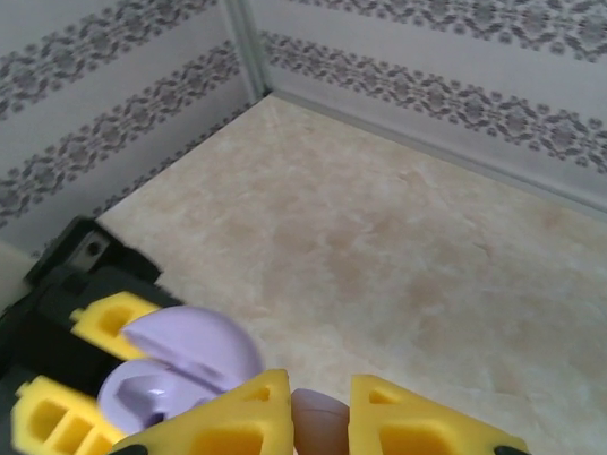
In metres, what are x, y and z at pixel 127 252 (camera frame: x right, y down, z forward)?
(-0.079, 0.011, 0.203)

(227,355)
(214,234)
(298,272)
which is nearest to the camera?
(227,355)

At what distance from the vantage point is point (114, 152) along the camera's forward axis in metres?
0.77

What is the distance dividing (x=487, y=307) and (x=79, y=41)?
0.66 metres

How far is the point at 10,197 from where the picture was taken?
67.7cm

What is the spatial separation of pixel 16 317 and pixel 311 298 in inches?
15.28

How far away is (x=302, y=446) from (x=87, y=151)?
0.75 metres

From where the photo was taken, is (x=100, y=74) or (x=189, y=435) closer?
(x=189, y=435)

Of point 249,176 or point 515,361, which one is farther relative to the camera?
point 249,176

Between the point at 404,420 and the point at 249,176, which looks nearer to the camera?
the point at 404,420

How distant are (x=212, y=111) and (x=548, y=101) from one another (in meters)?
0.59

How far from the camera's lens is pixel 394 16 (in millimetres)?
597

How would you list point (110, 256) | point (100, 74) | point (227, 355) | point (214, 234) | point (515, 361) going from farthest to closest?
point (100, 74)
point (214, 234)
point (515, 361)
point (110, 256)
point (227, 355)

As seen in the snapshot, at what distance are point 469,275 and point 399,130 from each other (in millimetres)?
304

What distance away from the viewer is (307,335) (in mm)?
499

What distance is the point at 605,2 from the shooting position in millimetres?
415

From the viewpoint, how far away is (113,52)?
69.7 centimetres

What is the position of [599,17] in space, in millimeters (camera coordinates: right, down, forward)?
(293, -208, 426)

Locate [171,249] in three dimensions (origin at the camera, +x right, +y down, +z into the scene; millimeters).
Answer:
(-185, 31, 634)

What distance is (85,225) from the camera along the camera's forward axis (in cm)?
18.8

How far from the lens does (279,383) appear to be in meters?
0.09

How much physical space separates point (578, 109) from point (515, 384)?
1.043 ft

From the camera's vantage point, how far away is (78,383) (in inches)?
7.18
